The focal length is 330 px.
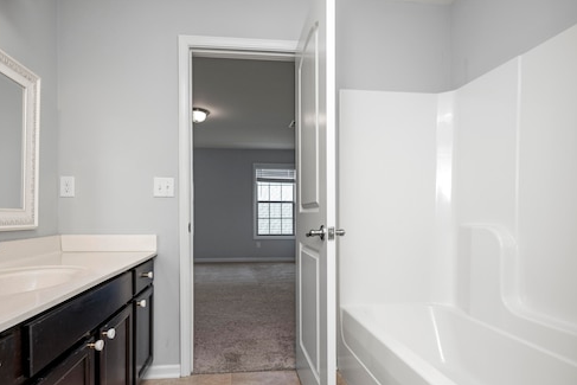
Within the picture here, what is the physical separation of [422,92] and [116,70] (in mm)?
1889

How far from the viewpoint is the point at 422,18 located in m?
2.33

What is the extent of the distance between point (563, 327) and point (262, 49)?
80.2 inches

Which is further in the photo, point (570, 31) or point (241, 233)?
point (241, 233)

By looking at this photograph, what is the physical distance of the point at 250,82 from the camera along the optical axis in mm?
3652

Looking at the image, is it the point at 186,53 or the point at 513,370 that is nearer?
the point at 513,370

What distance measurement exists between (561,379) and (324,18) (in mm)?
1677

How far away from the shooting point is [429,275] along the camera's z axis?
208cm

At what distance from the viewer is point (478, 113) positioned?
1932 mm

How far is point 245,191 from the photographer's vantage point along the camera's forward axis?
7.35 m

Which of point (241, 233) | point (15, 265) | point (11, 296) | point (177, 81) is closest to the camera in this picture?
point (11, 296)

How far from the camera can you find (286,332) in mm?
2570

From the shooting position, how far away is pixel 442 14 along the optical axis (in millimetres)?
2350

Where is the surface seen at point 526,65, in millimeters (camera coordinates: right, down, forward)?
(1092, -578, 1645)

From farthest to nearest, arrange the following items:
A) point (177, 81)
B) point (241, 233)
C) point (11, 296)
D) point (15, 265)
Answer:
1. point (241, 233)
2. point (177, 81)
3. point (15, 265)
4. point (11, 296)

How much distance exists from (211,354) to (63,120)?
5.67ft

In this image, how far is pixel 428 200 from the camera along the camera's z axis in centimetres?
211

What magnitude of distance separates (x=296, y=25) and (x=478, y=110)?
3.85 feet

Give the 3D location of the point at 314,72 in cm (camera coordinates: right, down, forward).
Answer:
(11, -54, 157)

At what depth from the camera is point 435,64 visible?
2.33 m

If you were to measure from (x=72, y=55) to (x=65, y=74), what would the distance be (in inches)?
4.7

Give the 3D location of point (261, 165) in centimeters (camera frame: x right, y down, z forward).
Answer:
(-62, -59, 740)

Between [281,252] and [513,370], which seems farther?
[281,252]
